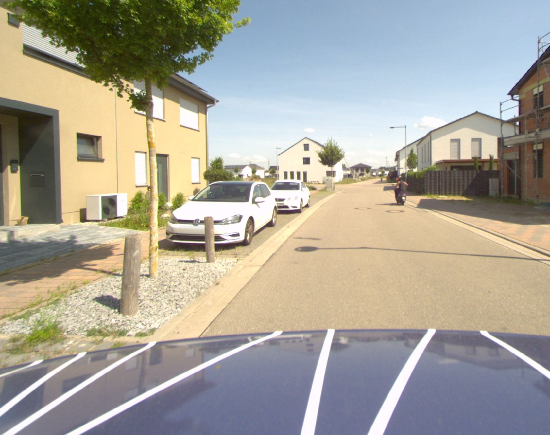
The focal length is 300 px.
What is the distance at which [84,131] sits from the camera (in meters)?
10.4

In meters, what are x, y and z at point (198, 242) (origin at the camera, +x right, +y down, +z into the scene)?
(-1.43, 0.47, 6.51)

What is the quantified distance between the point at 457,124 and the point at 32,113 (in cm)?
3046

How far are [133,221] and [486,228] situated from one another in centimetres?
1056

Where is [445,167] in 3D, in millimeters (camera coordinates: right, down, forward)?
(17277, -4919, 26878)

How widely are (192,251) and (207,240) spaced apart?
169cm

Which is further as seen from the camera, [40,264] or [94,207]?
[94,207]

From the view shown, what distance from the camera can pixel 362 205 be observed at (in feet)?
55.4

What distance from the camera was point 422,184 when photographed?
20816 millimetres

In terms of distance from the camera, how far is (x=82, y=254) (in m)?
7.46

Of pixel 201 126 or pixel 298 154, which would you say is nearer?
pixel 201 126

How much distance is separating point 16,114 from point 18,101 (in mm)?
1334

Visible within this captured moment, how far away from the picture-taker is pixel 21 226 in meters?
8.61

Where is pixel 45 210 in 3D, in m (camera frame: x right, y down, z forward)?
(-5.41, -0.26, 8.55)

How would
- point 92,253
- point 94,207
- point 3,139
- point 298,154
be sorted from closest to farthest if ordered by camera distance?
point 92,253
point 3,139
point 94,207
point 298,154

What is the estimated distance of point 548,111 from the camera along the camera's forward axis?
1042cm

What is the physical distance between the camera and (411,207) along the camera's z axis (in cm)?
1444

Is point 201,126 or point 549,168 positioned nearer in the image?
point 549,168

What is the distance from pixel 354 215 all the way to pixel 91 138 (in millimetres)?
9828

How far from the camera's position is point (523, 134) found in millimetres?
13191

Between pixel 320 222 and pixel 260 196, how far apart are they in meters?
3.49

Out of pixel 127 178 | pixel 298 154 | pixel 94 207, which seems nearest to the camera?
pixel 94 207

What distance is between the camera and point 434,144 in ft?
88.4
